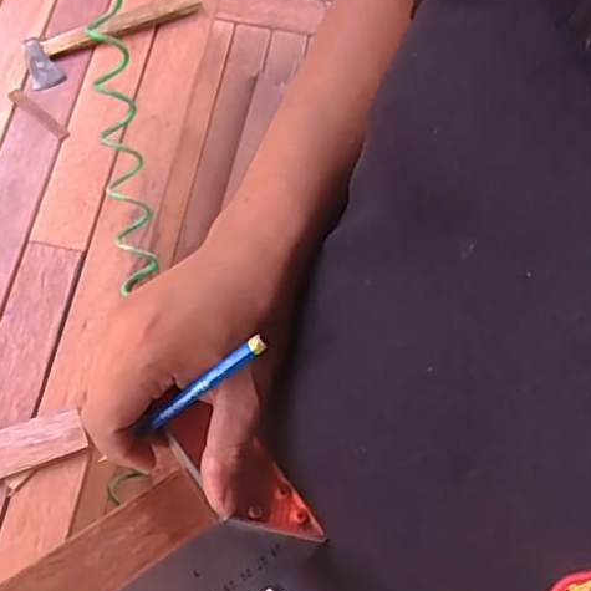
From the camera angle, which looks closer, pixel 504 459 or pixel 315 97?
pixel 504 459

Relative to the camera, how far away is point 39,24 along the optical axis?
1.20m

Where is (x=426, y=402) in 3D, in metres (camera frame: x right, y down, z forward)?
(0.044, 0.038, 0.250)

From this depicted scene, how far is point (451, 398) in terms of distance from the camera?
237 mm

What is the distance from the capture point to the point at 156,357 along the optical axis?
0.30 m

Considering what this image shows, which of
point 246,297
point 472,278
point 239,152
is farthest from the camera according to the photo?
point 239,152

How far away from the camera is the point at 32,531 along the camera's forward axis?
83.5 cm

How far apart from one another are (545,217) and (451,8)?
0.09 m

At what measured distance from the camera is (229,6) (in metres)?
1.84

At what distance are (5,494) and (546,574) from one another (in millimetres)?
805

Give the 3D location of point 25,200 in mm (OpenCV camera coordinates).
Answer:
(-418, -146, 1032)

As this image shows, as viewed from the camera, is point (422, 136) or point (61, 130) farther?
point (61, 130)

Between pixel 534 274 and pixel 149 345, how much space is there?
0.524 ft

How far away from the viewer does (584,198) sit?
205 millimetres

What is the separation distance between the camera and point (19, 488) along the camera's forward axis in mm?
852

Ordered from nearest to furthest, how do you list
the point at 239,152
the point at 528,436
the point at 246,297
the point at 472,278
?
the point at 528,436, the point at 472,278, the point at 246,297, the point at 239,152

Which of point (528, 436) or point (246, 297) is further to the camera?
point (246, 297)

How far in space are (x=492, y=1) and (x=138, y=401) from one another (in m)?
0.20

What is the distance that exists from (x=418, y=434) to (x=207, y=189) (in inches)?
57.48

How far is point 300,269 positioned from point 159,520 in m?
0.14

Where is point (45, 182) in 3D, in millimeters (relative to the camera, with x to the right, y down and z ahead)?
(-391, -176, 1048)

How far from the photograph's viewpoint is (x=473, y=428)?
22.4 cm

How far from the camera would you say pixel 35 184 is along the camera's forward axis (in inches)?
41.14
